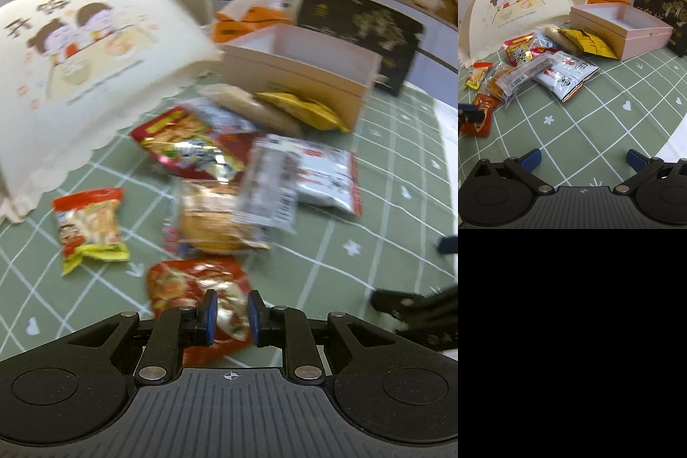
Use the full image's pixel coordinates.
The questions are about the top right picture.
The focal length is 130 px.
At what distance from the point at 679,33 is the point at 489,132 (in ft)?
1.548

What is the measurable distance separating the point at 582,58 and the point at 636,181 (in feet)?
0.748

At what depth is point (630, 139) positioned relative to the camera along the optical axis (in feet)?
0.500

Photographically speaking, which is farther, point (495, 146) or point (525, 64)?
point (525, 64)

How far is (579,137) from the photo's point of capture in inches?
6.31

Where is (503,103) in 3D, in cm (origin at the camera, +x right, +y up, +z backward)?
(-11.5, 1.9, -19.8)

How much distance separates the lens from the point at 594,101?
7.27 inches

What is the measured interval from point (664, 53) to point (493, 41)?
0.469m

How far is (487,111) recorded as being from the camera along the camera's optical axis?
0.586 feet

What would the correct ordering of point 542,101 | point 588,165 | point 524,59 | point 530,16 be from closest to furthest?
point 588,165
point 542,101
point 524,59
point 530,16

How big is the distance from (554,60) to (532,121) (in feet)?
0.349

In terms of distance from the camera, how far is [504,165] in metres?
0.077

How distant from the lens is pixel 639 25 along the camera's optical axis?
0.300m

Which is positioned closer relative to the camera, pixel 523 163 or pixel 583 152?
pixel 523 163

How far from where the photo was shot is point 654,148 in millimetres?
143

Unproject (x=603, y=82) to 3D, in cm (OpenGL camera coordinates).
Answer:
(4.9, 5.1, -20.1)

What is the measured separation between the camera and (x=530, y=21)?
301mm
